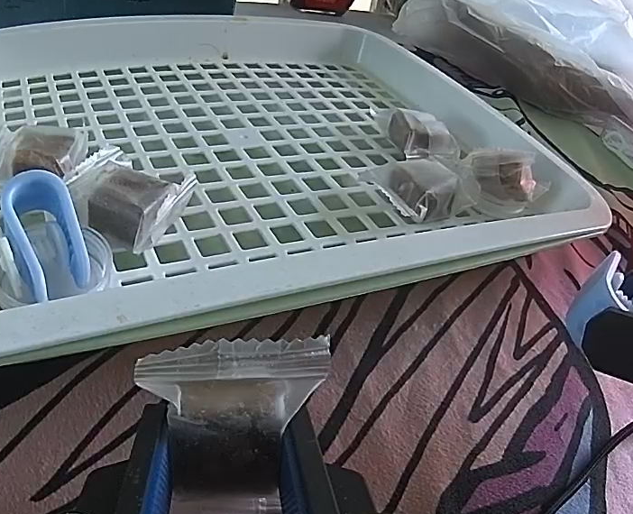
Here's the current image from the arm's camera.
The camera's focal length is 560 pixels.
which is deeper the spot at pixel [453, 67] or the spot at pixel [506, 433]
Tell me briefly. Probably the spot at pixel [453, 67].
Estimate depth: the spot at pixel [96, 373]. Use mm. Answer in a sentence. It's about 160 millimeters away.
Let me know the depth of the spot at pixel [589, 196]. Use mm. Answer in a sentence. That's 266 millimeters.
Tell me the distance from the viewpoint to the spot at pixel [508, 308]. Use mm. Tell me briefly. Depth: 235 millimeters.
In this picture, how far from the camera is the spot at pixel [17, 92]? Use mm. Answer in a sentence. I'd estimate 267 millimeters.
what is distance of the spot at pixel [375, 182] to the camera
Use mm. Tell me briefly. Roughly 249 millimeters from the viewpoint.
